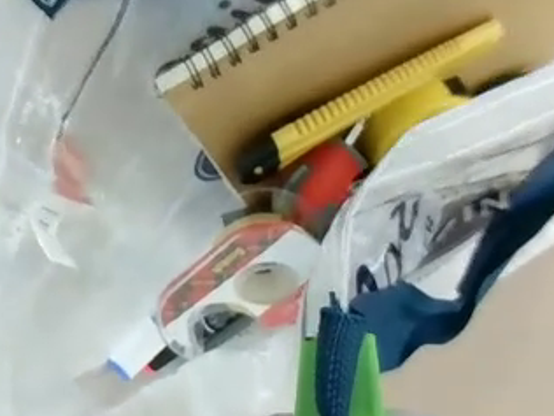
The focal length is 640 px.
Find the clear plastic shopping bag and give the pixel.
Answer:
[37, 294]

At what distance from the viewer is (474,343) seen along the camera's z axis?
0.374 m

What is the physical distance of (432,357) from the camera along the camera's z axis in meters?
0.372

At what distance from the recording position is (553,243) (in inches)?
14.76

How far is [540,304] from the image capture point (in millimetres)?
377
